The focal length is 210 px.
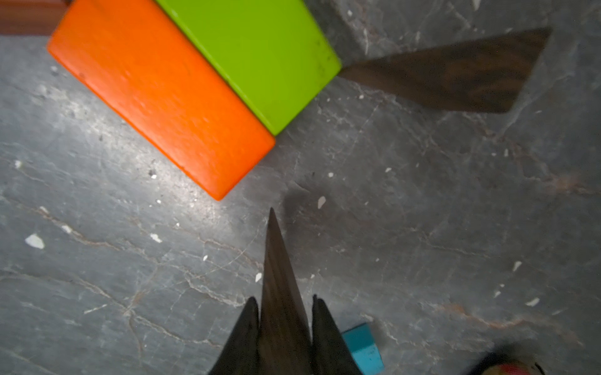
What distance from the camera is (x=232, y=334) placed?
0.234 ft

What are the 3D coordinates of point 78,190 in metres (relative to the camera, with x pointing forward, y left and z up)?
(0.096, 0.096, -0.001)

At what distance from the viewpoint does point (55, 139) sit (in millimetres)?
87

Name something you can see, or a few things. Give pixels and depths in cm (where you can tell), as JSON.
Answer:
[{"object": "green brick", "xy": [257, 55], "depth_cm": 6.0}, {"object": "orange brick", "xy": [162, 97], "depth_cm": 6.1}, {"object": "dark brown wedge", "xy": [278, 259]}]

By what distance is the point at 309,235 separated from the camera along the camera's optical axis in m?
0.118

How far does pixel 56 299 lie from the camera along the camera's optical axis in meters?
0.115

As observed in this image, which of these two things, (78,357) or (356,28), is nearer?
(356,28)

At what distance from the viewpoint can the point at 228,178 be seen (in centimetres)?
7.2

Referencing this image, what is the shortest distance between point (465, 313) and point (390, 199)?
0.396 feet

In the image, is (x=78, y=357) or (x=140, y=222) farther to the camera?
(x=78, y=357)

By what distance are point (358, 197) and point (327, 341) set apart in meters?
0.066

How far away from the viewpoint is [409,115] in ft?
0.329

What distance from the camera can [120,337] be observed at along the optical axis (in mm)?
129

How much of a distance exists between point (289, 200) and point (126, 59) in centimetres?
7.8

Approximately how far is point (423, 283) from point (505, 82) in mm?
119

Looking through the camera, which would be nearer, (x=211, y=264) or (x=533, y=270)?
(x=211, y=264)

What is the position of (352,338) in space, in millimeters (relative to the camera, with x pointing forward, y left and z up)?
(142, -42, -95)

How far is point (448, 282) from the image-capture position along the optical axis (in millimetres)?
145
